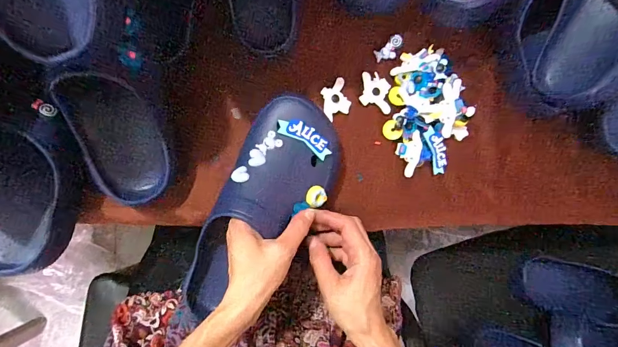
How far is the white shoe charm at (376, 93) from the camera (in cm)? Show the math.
Opposite edges: (363, 72), (388, 114)
Physical span ≈ 6.4 cm
Apparent span = √((388 - 363)² + (114 - 72)²) = 49 px
Focal length ≈ 370 px
Distance from the camera = focal length · physical span / apparent span = 370 · 6.4 / 49 = 48.3 cm
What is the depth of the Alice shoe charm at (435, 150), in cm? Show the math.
Opposite edges: (430, 125), (443, 173)
Physical span ≈ 6.3 cm
Apparent span = √((443 - 430)² + (173 - 125)²) = 50 px
Distance from the camera = focal length · physical span / apparent span = 370 · 6.3 / 50 = 46.6 cm
